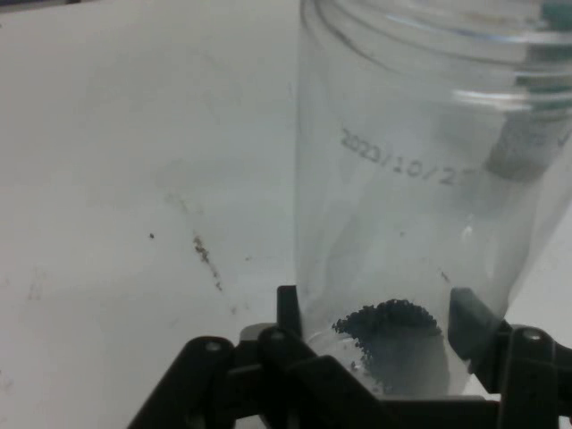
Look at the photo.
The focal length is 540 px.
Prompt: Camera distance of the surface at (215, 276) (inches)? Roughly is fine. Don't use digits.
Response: eleven inches

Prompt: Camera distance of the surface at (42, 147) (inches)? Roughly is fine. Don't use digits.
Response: fourteen inches

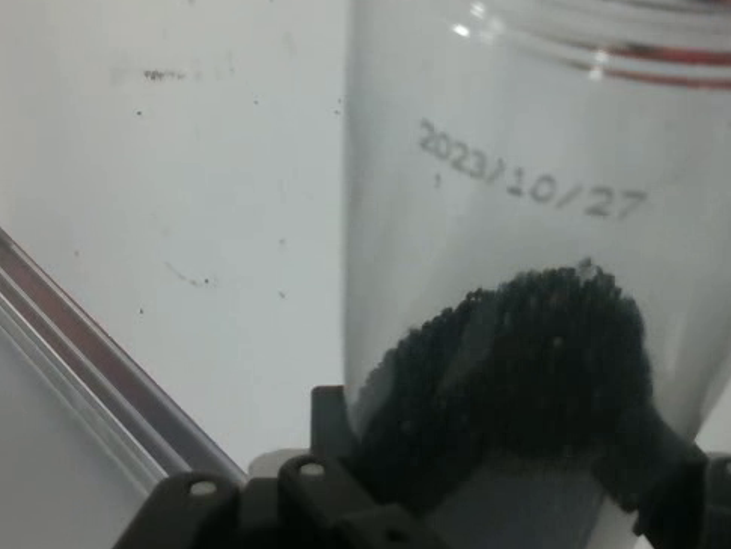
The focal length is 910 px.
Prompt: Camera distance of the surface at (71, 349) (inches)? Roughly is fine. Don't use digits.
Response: thirty-two inches

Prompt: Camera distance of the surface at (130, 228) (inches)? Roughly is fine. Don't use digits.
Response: twenty-two inches

